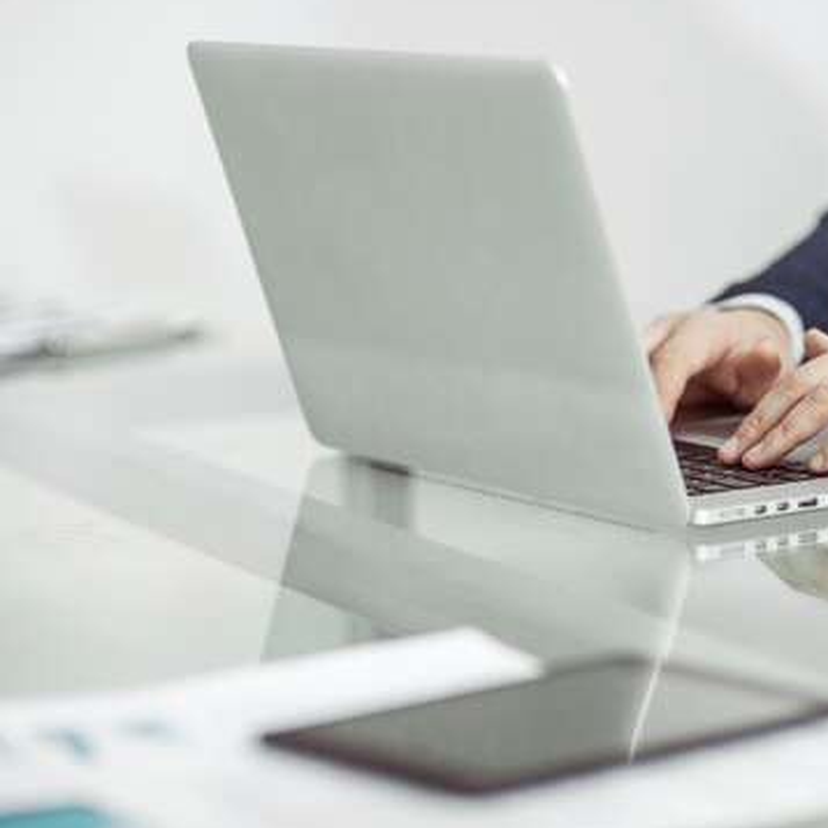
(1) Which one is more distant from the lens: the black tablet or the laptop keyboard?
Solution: the laptop keyboard
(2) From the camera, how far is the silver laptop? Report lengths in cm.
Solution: approximately 172 centimetres
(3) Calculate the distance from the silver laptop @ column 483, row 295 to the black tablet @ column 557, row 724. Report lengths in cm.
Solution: approximately 42 centimetres
